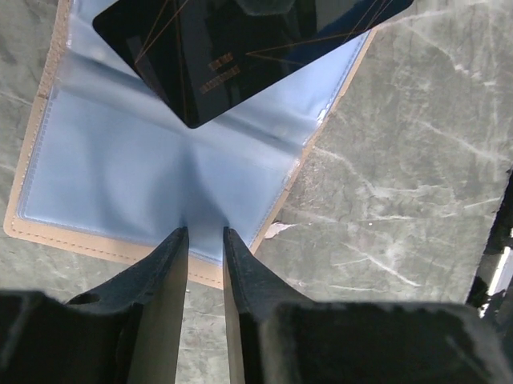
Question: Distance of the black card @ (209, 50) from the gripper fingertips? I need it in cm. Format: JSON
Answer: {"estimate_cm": 7.4}

